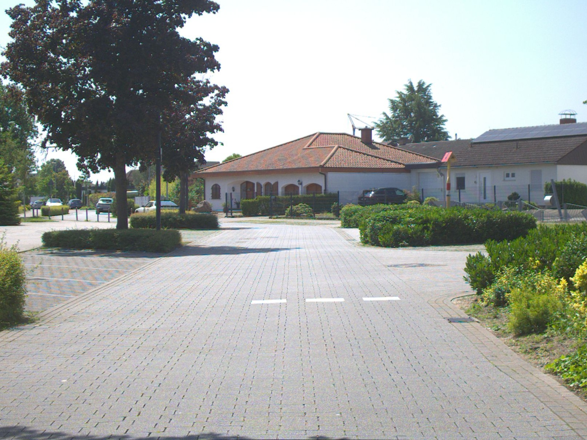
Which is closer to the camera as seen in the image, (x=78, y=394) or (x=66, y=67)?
(x=78, y=394)

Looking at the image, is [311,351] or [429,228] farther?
[429,228]

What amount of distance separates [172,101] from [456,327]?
2251cm

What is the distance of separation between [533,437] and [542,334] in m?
4.85

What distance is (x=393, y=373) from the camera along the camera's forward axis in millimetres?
10542

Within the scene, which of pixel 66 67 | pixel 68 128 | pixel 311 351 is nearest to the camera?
pixel 311 351

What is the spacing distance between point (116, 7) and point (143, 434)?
90.5ft

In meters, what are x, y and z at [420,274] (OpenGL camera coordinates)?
(2.16, -0.93, -21.35)

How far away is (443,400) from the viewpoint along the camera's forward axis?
9220 mm

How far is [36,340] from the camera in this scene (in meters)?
13.4

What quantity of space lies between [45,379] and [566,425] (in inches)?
181

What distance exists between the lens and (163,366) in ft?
36.4

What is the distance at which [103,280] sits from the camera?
2255 cm

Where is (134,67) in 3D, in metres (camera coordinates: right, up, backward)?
(-4.48, 4.27, -35.45)

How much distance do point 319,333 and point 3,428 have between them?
534 cm

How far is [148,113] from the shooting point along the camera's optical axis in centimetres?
3358

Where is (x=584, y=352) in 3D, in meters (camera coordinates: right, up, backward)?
(2.58, -1.17, -11.14)

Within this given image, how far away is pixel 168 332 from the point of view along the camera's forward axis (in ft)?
45.5

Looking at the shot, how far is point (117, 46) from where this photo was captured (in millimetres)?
34606

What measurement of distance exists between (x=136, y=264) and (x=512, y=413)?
19.2 meters

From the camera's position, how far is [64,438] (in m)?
8.13

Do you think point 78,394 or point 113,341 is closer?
point 78,394

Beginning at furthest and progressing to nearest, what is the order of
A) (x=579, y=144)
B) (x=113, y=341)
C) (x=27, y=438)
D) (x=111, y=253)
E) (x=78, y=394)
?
1. (x=579, y=144)
2. (x=111, y=253)
3. (x=113, y=341)
4. (x=78, y=394)
5. (x=27, y=438)
